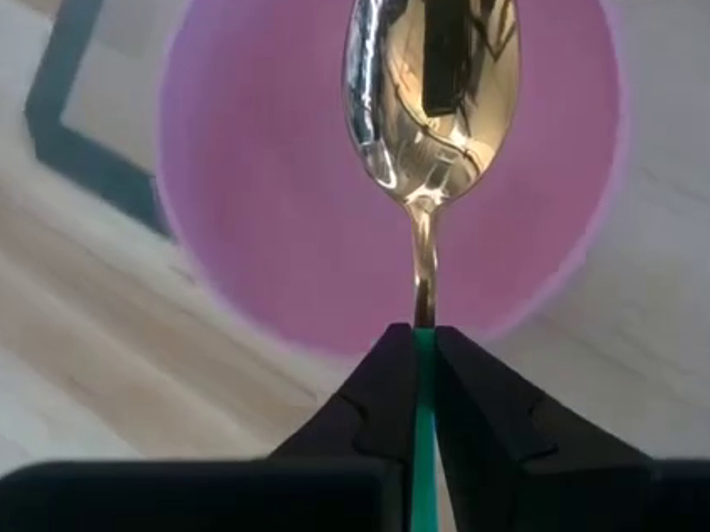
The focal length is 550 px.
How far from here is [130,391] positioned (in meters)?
0.28

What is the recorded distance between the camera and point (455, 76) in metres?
0.11

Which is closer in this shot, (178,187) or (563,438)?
(563,438)

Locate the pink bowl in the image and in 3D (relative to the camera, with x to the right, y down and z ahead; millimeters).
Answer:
[254,202], at (-39, -25, 213)

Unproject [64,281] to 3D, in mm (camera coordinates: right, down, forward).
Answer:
(-154, 8, 294)

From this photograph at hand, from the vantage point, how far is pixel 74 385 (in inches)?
11.65

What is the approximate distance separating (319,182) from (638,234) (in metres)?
0.13

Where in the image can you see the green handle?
[427, 359]

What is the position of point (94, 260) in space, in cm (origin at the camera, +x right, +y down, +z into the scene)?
(-13.5, -0.3, 28.7)

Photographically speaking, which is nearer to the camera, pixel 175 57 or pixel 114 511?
pixel 114 511

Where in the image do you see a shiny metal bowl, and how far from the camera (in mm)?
(432,66), 107 mm

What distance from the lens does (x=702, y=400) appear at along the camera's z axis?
0.20 meters

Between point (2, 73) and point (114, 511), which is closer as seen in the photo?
point (114, 511)

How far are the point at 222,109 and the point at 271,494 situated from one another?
0.585 feet

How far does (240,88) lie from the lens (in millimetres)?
196

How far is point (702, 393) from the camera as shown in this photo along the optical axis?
20.4cm

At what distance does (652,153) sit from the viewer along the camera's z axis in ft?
0.67

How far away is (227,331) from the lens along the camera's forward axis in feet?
0.87

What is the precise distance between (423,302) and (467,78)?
0.05 metres

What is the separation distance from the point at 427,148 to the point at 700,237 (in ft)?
0.49
